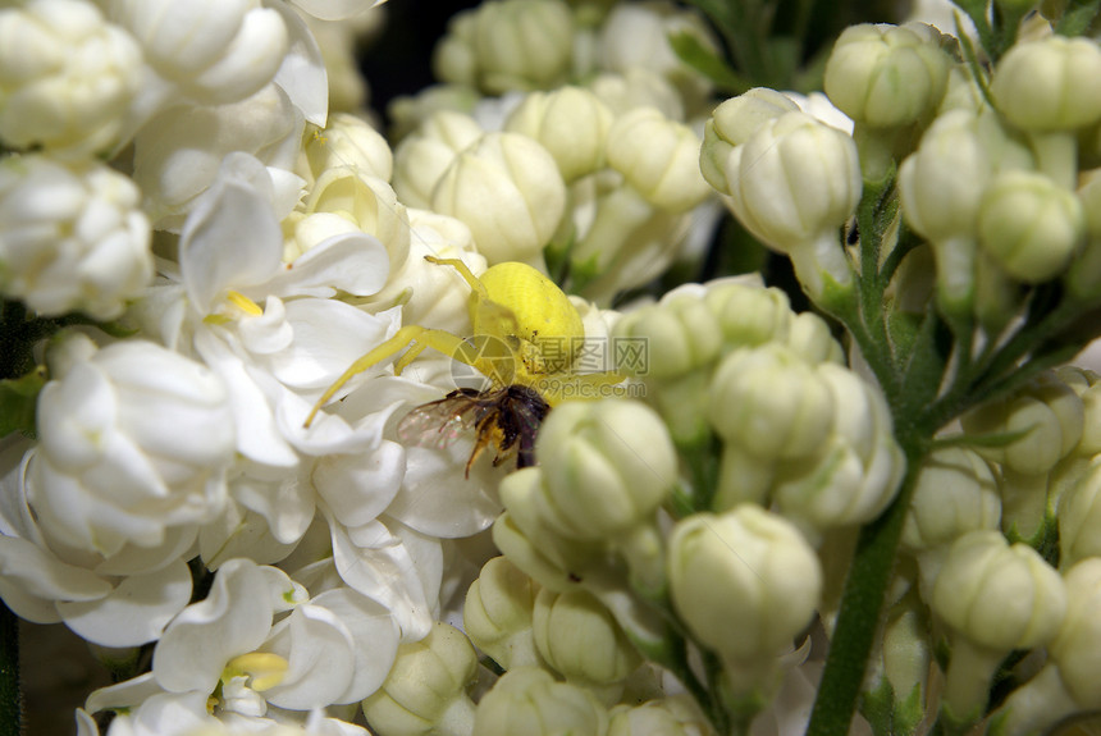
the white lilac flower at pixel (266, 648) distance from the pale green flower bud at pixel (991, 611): 0.042 meters
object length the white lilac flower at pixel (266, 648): 0.018 meters
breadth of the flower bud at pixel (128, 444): 0.011 meters
